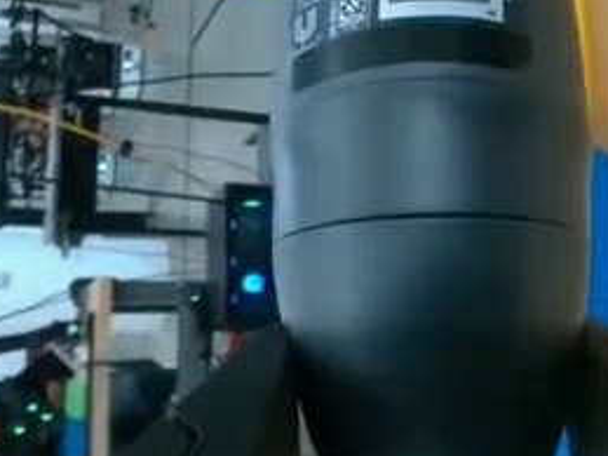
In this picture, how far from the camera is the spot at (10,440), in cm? 271.0 cm
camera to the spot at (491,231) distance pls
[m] 0.089 m
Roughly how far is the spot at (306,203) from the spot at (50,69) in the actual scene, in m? 2.857 m
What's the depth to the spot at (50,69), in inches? 108.4 in
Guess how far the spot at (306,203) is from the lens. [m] 0.097 m
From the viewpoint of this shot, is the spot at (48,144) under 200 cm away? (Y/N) N
